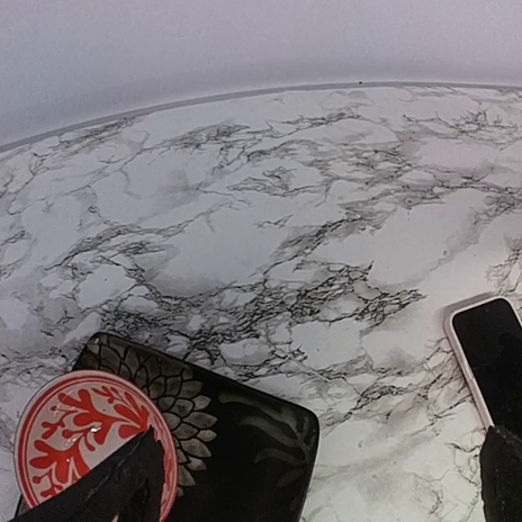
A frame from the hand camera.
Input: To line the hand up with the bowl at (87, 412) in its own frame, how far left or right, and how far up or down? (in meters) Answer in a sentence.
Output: Aligning the claw with the bowl at (87, 412) in gripper coordinates takes 0.163 m to the left and 0.102 m down.
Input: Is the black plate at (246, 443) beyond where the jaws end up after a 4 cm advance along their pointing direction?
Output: Yes.
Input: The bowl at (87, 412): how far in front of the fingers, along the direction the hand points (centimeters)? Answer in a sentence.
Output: The approach depth from the fingertips to the bowl at (87, 412) is about 9.1 cm.
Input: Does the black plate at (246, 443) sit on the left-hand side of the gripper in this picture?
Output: Yes.
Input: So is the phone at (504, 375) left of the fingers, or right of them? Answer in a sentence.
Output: To bring the tool in line with the phone at (504, 375), nudge it right.
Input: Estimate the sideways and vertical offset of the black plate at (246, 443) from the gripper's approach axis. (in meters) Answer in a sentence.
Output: To line the gripper up with the black plate at (246, 443) in its own frame, it should move 0.052 m to the left and 0.135 m down.
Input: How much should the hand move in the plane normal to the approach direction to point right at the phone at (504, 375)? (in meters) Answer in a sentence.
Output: To line the gripper up with the phone at (504, 375) in its own frame, it should move 0.159 m to the right and 0.123 m down.
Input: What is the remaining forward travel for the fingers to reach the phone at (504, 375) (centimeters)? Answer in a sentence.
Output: The axial distance from the jaws to the phone at (504, 375) is 15.9 cm.
